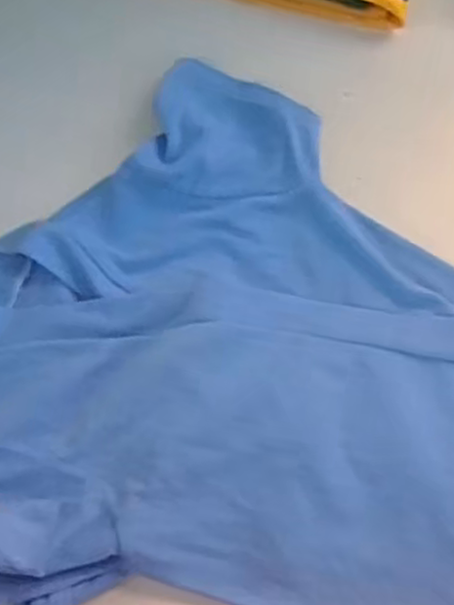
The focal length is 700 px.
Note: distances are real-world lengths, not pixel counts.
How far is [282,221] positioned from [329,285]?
0.063 metres

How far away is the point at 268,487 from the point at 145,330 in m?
0.150

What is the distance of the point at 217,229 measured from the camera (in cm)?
57.8

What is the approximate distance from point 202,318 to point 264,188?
124 mm

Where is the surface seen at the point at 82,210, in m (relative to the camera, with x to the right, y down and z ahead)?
(-0.112, -0.069, 0.603)

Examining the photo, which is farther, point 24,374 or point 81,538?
point 24,374

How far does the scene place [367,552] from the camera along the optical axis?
0.494 metres

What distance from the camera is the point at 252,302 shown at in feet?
1.718

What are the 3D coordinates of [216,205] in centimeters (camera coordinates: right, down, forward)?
(-0.6, -7.3, 58.1)

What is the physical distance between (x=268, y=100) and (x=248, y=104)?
0.017m

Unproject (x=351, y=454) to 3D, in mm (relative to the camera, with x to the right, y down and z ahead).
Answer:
(93, 114, 502)

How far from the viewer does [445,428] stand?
1.629 feet

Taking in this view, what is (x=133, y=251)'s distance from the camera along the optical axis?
58.1 cm

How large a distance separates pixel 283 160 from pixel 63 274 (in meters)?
0.195

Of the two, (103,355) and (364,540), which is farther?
(103,355)

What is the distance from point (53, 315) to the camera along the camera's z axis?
568 millimetres

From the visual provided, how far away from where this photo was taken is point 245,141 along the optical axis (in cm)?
59.1

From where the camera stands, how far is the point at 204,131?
597mm

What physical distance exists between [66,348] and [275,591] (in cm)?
24.4

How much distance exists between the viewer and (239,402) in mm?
506
